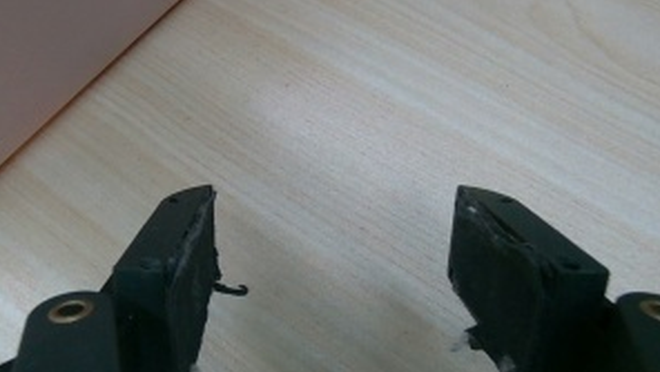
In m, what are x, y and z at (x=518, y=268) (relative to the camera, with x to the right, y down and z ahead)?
(0.029, 0.013, 0.077)

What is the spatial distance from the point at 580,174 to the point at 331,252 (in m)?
0.073

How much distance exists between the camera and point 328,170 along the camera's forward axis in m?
0.137

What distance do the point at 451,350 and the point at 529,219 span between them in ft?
0.154

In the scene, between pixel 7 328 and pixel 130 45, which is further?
pixel 130 45

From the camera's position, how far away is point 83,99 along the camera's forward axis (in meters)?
0.145

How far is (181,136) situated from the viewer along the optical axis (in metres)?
0.140

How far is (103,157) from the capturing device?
137mm

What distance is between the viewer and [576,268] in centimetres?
7.1

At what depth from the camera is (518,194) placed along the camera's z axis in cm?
13.6

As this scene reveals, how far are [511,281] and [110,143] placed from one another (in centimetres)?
11.5

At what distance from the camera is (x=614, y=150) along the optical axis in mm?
143

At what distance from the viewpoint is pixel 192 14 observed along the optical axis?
0.528 ft

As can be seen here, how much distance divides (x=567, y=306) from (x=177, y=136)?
0.110 m

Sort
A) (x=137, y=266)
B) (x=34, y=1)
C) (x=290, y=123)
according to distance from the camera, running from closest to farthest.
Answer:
1. (x=137, y=266)
2. (x=34, y=1)
3. (x=290, y=123)

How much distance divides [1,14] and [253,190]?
0.075 meters

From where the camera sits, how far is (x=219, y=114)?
0.472 feet

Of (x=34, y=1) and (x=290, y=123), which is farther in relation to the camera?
(x=290, y=123)

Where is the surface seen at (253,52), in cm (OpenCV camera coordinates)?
(-2.5, -4.3, 15.4)

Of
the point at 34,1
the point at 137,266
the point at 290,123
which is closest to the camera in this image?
the point at 137,266

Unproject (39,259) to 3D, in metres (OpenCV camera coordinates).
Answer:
(-0.078, 0.020, 0.123)

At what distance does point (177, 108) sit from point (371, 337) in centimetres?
8.7

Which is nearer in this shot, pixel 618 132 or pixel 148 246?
pixel 148 246
